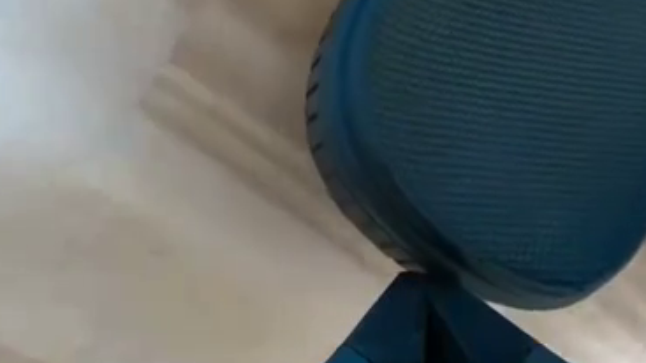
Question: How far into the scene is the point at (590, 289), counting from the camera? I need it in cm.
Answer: About 13.0 cm.

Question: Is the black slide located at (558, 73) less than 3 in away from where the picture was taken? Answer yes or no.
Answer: No.

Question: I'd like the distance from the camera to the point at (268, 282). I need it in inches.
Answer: About 5.1 in.

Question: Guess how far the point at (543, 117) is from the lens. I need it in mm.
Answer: About 125 mm.

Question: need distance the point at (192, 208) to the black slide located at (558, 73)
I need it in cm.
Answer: About 8.6 cm.

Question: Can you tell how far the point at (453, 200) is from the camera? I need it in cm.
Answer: About 11.7 cm.

